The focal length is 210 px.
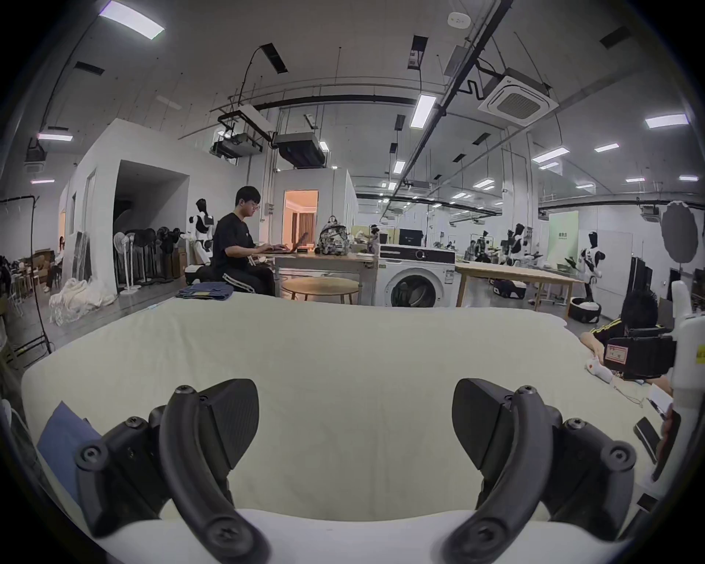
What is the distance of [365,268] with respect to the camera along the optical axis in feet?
5.482

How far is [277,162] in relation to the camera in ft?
19.555

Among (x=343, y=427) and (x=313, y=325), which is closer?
(x=343, y=427)

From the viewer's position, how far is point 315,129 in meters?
6.119

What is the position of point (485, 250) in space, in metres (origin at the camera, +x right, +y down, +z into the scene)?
(4.302, -1.048, 5.870)

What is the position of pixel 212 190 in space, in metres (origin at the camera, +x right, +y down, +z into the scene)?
(-3.652, -2.384, 4.302)

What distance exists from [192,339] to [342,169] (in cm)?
660.8

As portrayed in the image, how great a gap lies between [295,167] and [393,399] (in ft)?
23.684

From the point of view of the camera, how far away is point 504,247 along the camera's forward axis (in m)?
4.388

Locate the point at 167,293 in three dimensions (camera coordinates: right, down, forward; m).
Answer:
(-3.096, 0.185, 2.601)

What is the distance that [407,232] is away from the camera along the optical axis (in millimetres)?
8041

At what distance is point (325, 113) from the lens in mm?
5332

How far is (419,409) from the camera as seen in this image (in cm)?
35.7

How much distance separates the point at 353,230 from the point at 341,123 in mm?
4079

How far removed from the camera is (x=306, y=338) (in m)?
0.630

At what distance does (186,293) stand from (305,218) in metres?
6.449

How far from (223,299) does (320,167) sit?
6398 millimetres

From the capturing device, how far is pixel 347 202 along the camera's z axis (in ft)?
21.809

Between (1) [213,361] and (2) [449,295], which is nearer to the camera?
(1) [213,361]

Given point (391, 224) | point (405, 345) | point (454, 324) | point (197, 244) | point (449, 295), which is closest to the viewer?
point (405, 345)

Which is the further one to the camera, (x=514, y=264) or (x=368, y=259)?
(x=514, y=264)

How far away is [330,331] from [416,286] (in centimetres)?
106.2

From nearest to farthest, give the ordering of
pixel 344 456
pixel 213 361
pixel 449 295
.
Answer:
pixel 344 456, pixel 213 361, pixel 449 295
